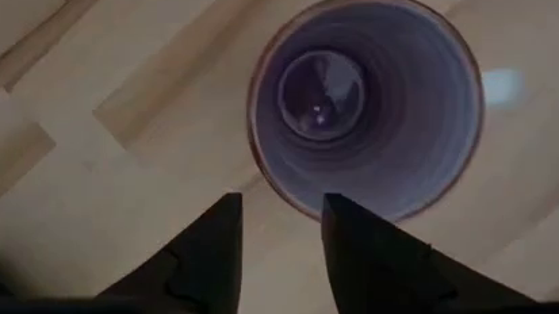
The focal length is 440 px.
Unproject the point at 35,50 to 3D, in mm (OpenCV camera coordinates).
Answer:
(-142, -62, 242)

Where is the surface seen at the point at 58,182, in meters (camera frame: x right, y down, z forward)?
(-0.136, 0.015, 0.261)

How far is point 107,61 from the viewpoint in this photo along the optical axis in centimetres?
24.6

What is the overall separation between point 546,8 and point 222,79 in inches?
7.41

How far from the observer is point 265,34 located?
0.816 ft

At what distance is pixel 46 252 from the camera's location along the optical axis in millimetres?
270

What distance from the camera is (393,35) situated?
0.583 ft

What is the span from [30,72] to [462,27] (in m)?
0.252

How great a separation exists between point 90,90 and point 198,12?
7.8 cm

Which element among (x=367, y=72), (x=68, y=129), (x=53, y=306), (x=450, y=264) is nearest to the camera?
(x=53, y=306)

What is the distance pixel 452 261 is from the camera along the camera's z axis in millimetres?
73

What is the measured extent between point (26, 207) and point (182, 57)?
0.136m

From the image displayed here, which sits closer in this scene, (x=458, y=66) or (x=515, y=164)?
(x=458, y=66)

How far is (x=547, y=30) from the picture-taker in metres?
0.258

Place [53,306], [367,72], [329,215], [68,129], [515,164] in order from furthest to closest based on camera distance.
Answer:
[515,164] > [68,129] > [367,72] > [329,215] > [53,306]

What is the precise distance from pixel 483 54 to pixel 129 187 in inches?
8.81

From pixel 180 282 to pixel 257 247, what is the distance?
218 mm

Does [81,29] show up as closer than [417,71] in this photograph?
No

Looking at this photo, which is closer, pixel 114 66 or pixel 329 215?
pixel 329 215

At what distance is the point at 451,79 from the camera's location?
165 mm

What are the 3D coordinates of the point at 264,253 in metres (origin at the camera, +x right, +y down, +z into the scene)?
(-0.010, 0.061, 0.279)

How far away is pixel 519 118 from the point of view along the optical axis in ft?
0.881

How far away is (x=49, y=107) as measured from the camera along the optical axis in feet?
0.821
